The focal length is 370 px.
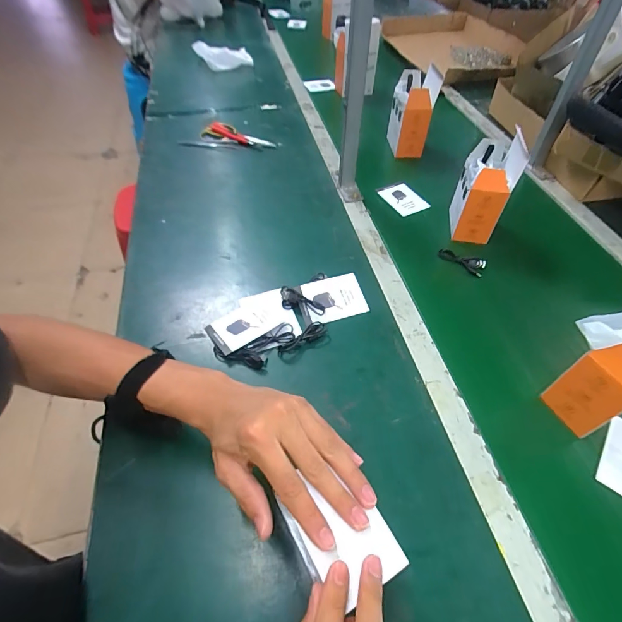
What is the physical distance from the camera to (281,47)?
123.3cm

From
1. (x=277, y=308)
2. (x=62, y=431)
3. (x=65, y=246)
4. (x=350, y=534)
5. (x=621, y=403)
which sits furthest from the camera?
(x=65, y=246)

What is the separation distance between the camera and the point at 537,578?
355 mm

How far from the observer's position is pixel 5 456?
108.0 centimetres

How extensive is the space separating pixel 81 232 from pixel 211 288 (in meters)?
1.541

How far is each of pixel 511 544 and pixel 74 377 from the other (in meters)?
0.465

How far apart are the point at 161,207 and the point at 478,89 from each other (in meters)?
0.936

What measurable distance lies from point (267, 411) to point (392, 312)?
0.971 ft

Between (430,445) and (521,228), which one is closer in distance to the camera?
(430,445)

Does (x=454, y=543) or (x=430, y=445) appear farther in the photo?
(x=430, y=445)

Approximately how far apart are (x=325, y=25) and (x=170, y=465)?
4.817ft

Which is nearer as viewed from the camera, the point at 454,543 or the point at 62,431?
the point at 454,543

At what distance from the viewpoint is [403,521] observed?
0.387 meters

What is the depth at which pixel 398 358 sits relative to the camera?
0.502 meters

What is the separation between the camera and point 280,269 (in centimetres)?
59.8

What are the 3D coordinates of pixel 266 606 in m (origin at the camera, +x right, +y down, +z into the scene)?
(-0.040, 0.268, 0.346)

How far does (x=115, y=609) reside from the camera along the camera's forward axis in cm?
34.1

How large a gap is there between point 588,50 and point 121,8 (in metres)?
1.747

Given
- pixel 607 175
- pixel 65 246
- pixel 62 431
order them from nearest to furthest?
pixel 607 175, pixel 62 431, pixel 65 246

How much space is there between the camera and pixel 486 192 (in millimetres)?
589

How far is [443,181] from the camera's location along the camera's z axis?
0.890 m

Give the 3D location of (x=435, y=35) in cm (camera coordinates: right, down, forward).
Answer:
(46.4, -102.9, 133.2)

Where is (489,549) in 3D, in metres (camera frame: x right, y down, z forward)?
(0.180, 0.239, 0.371)
